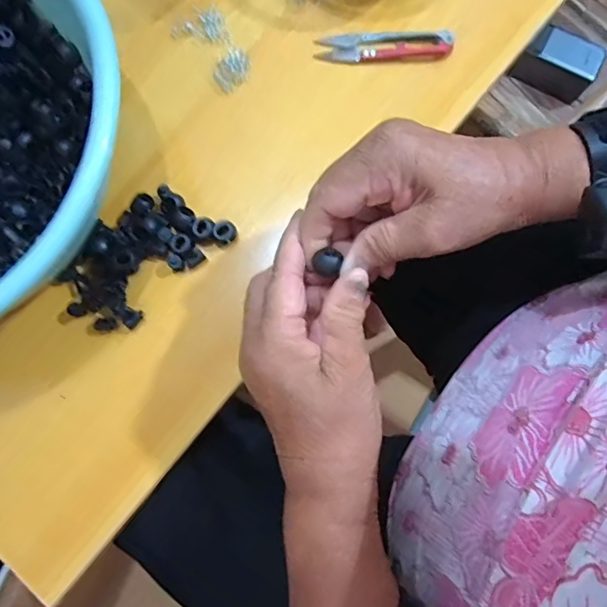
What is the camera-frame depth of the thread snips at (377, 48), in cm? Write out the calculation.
Edge pixels: (316, 44), (455, 37)
Physical span across the line of sight ≈ 10.6 cm
Apparent span = √((455 - 316)² + (44 - 37)²) = 139 px
Focal length ≈ 500 px
Depth = focal length · physical span / apparent span = 500 · 10.6 / 139 = 38.1 cm
